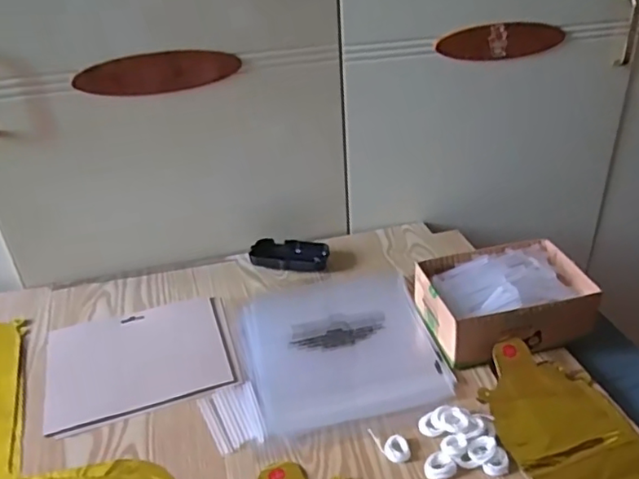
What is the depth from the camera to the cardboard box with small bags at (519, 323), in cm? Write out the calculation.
Opposite edges: (424, 322), (596, 284)
Physical size across the view ≈ 20.9 cm
Apparent size = sqrt((596 - 424)^2 + (322 - 284)^2) = 176 px
Focal length ≈ 590 px
Depth = focal length * physical size / apparent size = 590 * 20.9 / 176 = 70.1 cm
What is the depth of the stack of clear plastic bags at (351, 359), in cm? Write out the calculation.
Opposite edges: (247, 374), (429, 335)
Physical size across the view ≈ 22.3 cm
Apparent size = sqrt((429 - 247)^2 + (374 - 335)^2) = 186 px
Depth = focal length * physical size / apparent size = 590 * 22.3 / 186 = 70.7 cm
